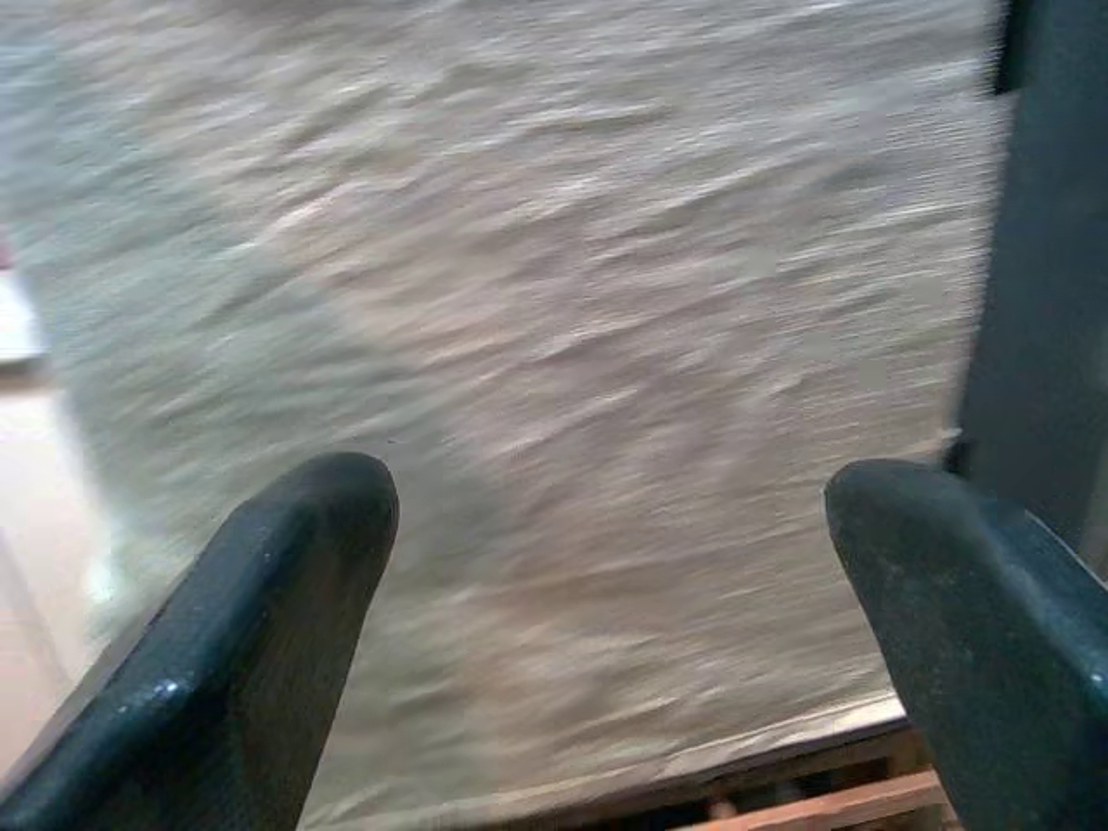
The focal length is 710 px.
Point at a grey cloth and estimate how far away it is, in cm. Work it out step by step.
Location: (617, 267)
Edge pixels: (75, 415), (944, 415)
Size in the image = 944 - 75 = 869 px
Physical size ≈ 29.1 cm
Depth = focal length * physical size / size in the image = 710 * 29.1 / 869 = 23.8 cm
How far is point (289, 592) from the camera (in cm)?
6.7
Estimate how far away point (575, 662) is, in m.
0.269
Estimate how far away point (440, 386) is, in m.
0.223
